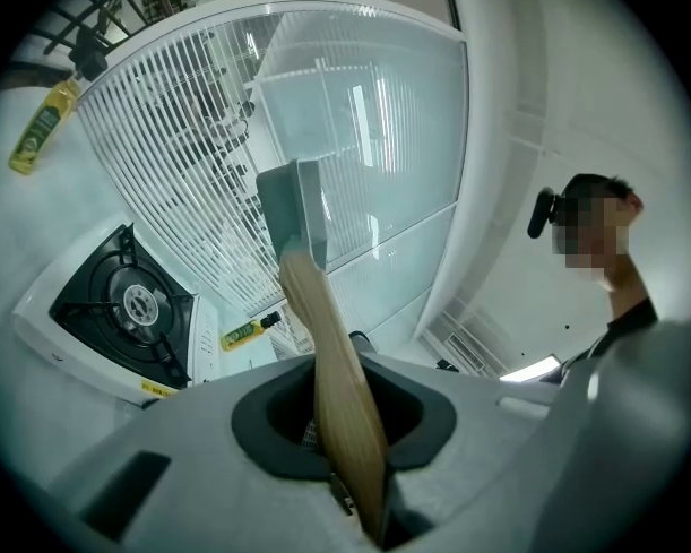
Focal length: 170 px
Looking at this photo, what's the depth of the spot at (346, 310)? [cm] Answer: 123 cm.
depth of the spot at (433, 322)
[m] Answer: 3.38 m.
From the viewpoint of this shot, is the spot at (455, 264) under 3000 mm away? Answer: Yes.
